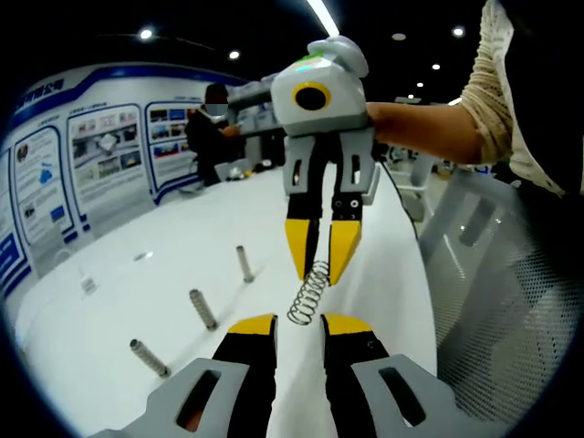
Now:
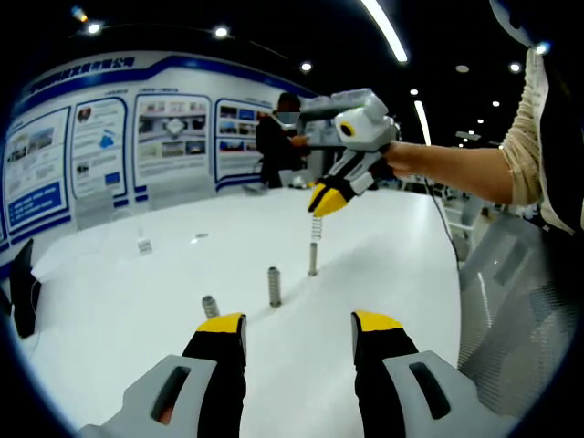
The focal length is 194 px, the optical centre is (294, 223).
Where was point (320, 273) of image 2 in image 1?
[258, 276]
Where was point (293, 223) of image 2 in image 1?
[228, 220]
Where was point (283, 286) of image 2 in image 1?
[215, 303]
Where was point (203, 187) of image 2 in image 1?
[143, 200]
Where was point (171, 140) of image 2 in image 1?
[106, 158]
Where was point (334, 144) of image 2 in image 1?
[269, 127]
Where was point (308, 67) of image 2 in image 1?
[237, 54]
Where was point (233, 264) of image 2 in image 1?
[168, 285]
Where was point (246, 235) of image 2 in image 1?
[181, 247]
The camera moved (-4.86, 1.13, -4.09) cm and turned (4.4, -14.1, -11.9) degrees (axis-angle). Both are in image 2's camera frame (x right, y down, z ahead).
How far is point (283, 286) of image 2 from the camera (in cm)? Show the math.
Same point in image 1: (215, 303)
Lens distortion: too large to triangulate
Depth by eye ~ 29.1 cm
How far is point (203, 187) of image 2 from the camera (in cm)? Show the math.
Same point in image 1: (143, 200)
Lens distortion: too large to triangulate
Depth by eye ~ 107.6 cm
